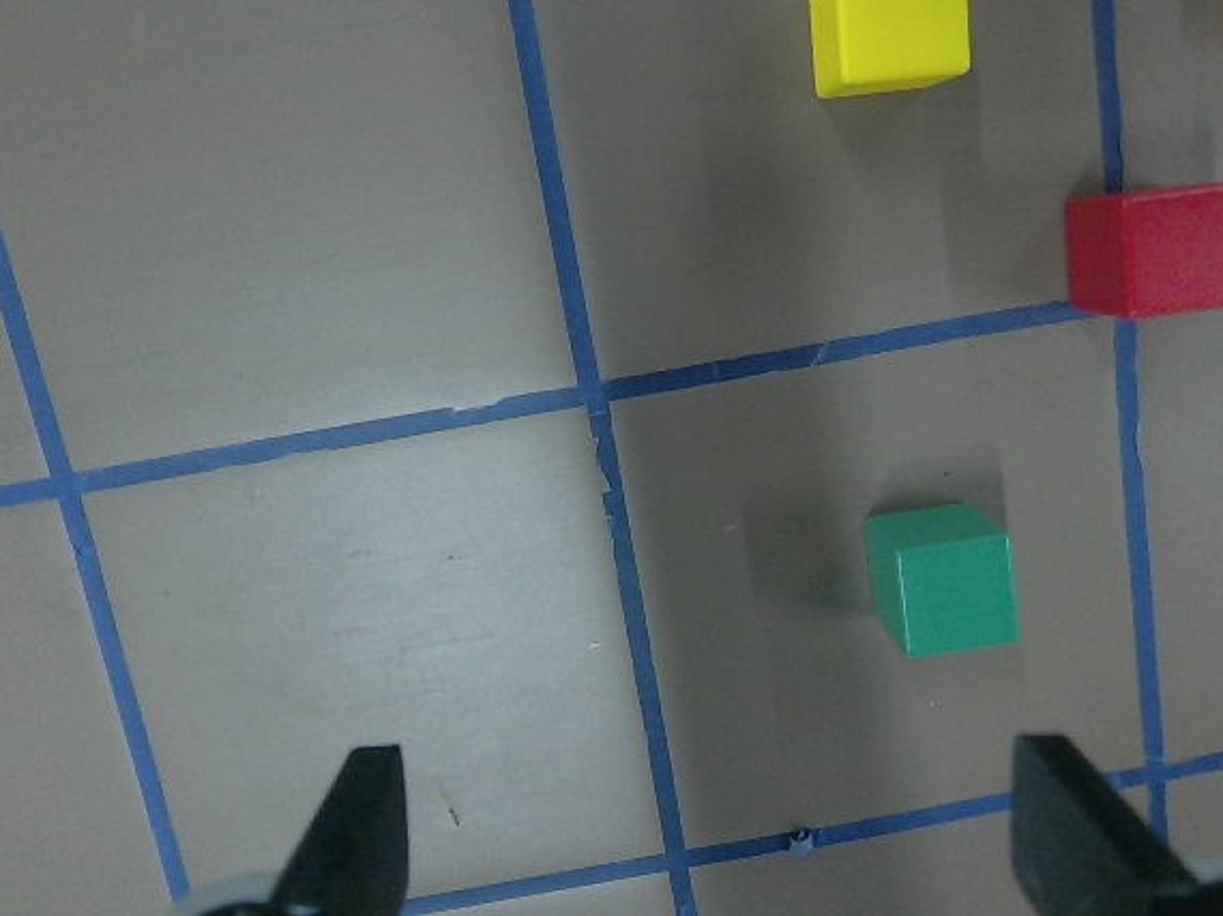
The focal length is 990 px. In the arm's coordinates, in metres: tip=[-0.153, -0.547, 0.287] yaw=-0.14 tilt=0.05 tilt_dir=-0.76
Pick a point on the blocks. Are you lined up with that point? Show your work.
Blocks: at (947, 584)
Spot straight below the gripper: (629, 440)
Offset right in the picture ≈ 0.130 m
Offset up in the picture ≈ -0.057 m
Picture right, in the arm's axes = (cos(yaw), sin(yaw)) = (cos(-0.14), sin(-0.14)) = (0.990, -0.140)
Picture up, in the arm's axes = (-sin(yaw), cos(yaw)) = (0.140, 0.990)
Move = offset right × picture right + offset up × picture up = 0.130 × (0.990, -0.140) + (-0.057) × (0.140, 0.990) = (0.121, -0.075) m
Target = tip + move = (-0.153, -0.547) + (0.121, -0.075) = (-0.032, -0.622) m
Length of the move = √(0.121² + (-0.075)²) = 0.142 m
Lined up (within 0.02 m)? 0.142 ≥ 0.02, so no
